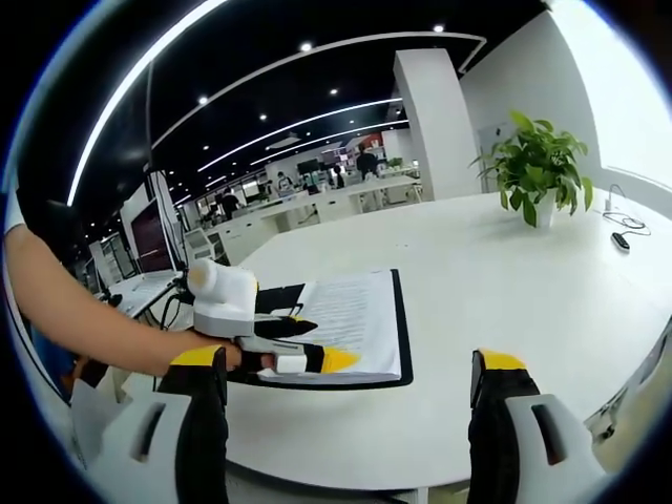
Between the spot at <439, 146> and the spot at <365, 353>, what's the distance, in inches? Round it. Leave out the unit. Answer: 113
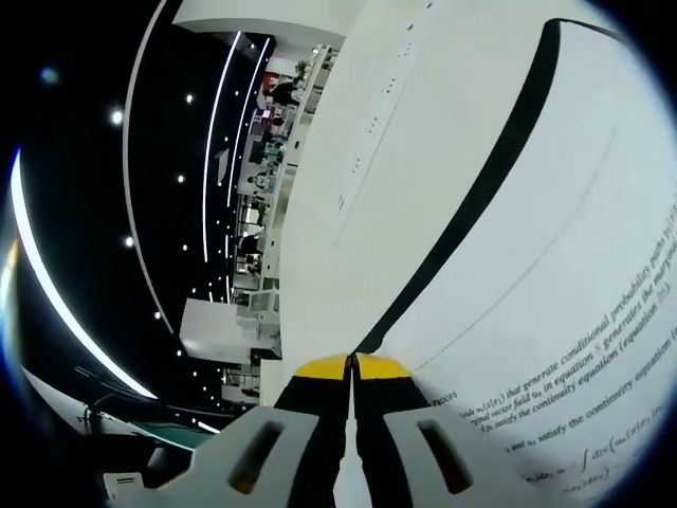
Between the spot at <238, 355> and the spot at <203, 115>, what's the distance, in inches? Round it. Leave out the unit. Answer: 195
